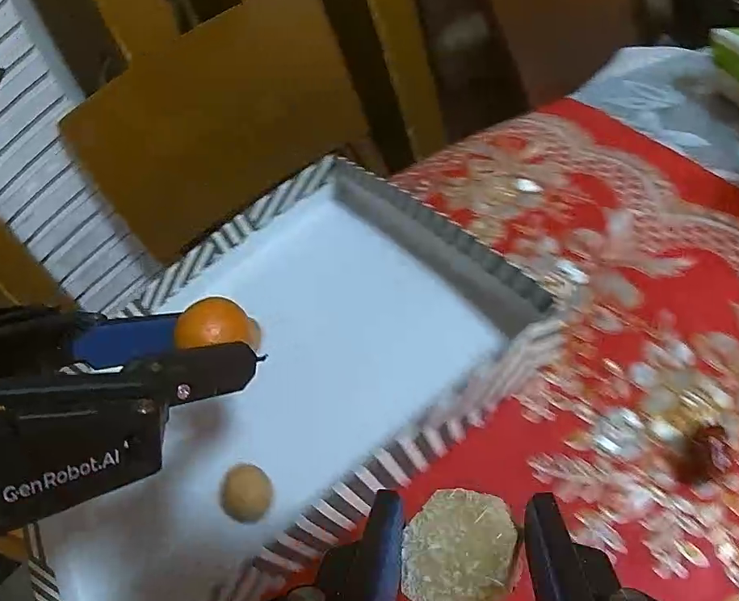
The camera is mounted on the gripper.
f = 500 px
Q: From where this photo was taken, how far away is the pale tan hexagonal chunk at (460, 565)?
A: The distance between the lens and the pale tan hexagonal chunk at (460, 565) is 99 mm.
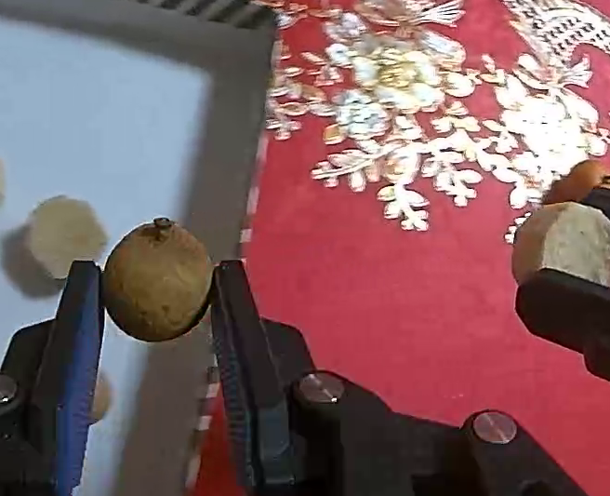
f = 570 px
Q: From where this photo was taken, how far away is the white striped-rim tray at (14, 100)?
A: The distance between the lens and the white striped-rim tray at (14, 100) is 222 mm.
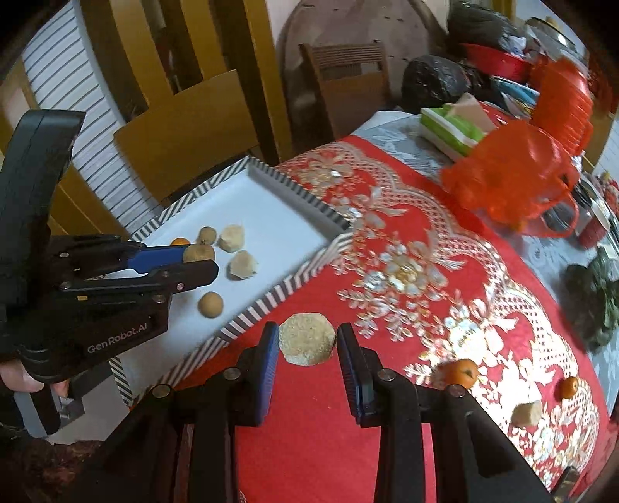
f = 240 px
Q: From where this photo was taken, how far away is the pale peeled chunk at (306, 339)?
A: The distance between the lens and the pale peeled chunk at (306, 339) is 119 mm.
